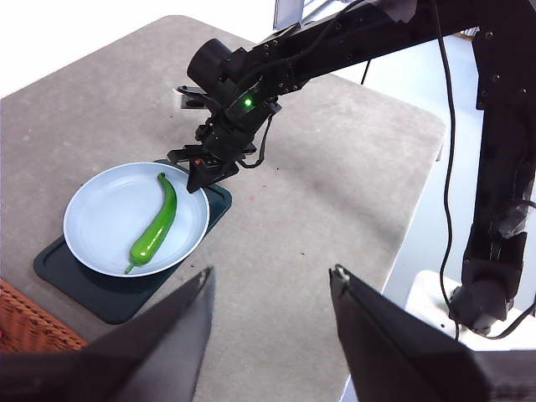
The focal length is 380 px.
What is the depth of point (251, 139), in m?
0.520
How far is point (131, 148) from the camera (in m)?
0.695
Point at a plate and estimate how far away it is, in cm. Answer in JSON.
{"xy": [112, 208], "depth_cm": 59.7}
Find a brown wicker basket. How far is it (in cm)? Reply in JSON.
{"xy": [28, 328], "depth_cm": 41.9}
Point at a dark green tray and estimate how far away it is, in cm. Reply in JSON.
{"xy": [112, 297], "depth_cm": 50.2}
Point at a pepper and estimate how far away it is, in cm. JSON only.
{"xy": [144, 249], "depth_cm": 53.7}
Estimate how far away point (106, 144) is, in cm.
69.3
